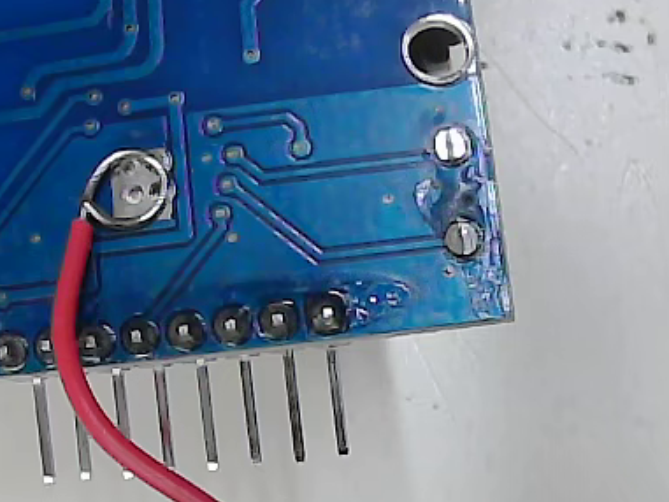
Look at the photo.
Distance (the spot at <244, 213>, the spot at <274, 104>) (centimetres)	1.3
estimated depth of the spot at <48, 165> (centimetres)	13.7
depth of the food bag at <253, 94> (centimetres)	No food bag in view.
